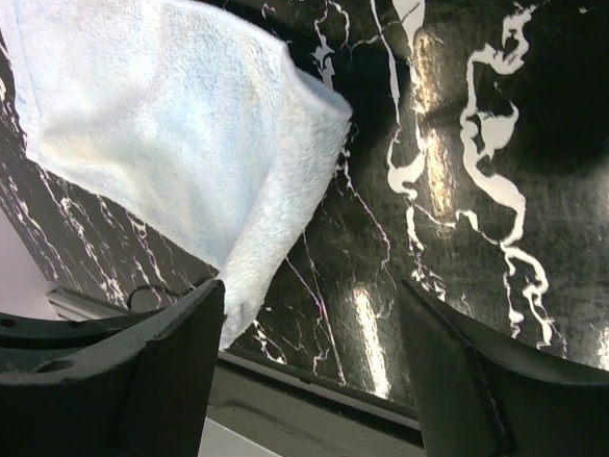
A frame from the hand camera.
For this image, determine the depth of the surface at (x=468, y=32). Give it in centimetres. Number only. 15.7
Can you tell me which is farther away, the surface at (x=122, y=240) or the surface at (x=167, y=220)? surface at (x=122, y=240)
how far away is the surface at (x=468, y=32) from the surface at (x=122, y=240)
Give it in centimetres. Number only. 38.9
